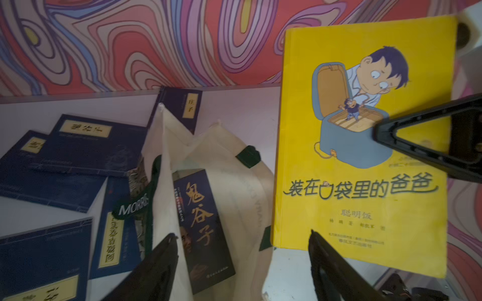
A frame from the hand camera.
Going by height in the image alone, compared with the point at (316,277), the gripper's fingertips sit higher.
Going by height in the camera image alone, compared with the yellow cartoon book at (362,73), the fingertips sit lower.
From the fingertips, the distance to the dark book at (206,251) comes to 29.3 cm.
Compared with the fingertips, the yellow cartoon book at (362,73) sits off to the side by 11.7 cm to the right.
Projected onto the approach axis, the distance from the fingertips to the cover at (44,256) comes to 12.2 cm.
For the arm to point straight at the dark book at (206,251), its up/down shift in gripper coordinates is 24.0 cm down.
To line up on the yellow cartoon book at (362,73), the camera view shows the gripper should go up.
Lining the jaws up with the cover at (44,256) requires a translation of 34.8 cm to the left and 20.6 cm down.
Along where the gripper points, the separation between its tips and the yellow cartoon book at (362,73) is 11.3 cm.
